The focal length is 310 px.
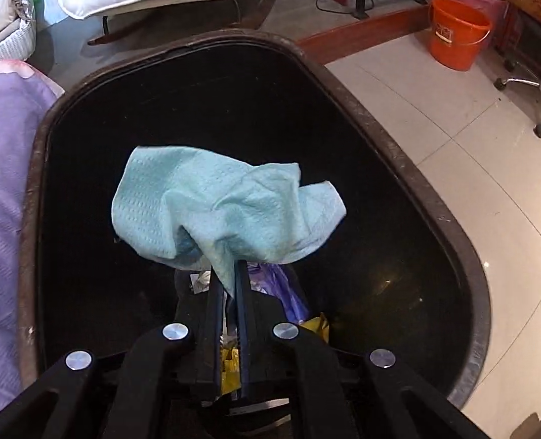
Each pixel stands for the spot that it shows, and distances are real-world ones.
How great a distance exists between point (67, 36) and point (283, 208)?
199.8cm

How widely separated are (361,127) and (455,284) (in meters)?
0.098

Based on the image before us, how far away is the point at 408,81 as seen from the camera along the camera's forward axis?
42.11 inches

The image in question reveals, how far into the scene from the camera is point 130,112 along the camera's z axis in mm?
234

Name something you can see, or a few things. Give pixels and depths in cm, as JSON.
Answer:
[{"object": "crumpled light-blue tissue", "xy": [222, 201], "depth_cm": 11.2}, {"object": "bin", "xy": [30, 191], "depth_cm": 14.4}]

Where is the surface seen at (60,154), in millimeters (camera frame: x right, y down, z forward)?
(-148, -45, 182)

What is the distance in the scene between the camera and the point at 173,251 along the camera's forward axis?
0.379 feet

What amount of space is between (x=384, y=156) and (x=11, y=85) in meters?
0.304

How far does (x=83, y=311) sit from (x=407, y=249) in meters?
0.189

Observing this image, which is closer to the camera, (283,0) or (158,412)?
(158,412)

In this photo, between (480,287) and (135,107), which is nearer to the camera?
(480,287)

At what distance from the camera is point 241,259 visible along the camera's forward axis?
0.374 ft

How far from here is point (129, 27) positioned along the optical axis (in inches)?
42.40

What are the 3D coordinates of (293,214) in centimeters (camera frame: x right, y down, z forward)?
(0.8, -0.2, 11.1)

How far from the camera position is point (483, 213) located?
78.0cm

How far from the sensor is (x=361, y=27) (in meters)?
1.089

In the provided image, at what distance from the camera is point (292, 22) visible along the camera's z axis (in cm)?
108.4

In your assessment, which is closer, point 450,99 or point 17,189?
point 17,189
